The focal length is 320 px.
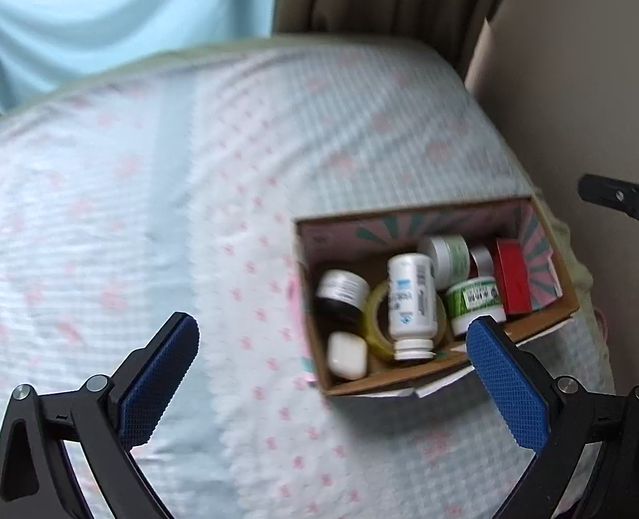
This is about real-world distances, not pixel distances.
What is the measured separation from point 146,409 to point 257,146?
0.460 m

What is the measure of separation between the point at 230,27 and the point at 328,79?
16.81 inches

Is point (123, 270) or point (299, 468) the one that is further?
point (123, 270)

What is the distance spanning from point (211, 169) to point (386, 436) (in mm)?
433

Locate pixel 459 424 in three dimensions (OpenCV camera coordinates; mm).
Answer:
(161, 197, 307)

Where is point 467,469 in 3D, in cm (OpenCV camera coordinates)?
(17.0, 25.2, 28.0)

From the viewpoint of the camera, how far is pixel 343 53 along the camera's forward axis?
0.592m

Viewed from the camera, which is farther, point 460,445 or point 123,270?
point 123,270

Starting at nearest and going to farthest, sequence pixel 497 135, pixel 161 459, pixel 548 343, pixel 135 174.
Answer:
pixel 161 459 < pixel 548 343 < pixel 135 174 < pixel 497 135

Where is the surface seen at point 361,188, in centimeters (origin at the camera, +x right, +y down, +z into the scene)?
(6.2, -10.4, 44.6)

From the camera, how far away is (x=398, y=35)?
2.107 feet

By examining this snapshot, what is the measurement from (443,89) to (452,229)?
405mm

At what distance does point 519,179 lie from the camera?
0.474 meters

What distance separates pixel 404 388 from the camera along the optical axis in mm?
257

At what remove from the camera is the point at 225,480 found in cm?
27.3

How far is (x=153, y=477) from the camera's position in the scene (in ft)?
0.858

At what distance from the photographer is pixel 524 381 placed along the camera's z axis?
0.069 meters

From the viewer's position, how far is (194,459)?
280 millimetres

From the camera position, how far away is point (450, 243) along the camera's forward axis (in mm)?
344

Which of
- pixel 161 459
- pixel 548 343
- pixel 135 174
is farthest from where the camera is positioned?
pixel 135 174

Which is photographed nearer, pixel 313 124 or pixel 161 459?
pixel 161 459

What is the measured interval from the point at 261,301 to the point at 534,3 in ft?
2.901

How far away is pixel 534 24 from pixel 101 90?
105.6 centimetres
